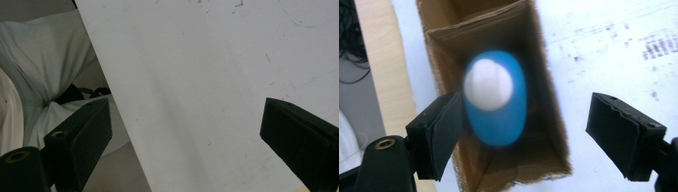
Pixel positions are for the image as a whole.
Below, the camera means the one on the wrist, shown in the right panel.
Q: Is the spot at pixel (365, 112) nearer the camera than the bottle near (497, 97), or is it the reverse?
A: The nearer one is the bottle near (497, 97).
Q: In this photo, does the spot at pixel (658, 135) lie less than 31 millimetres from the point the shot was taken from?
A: No
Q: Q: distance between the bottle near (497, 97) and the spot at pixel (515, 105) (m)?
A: Straight line: 0.025 metres.
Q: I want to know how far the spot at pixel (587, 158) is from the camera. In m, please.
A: Somewhere near 0.294 metres.
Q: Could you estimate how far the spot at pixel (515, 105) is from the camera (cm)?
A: About 13.4 centimetres from the camera.
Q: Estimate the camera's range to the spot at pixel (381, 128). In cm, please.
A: The camera is 101.7 centimetres from the spot at pixel (381, 128).
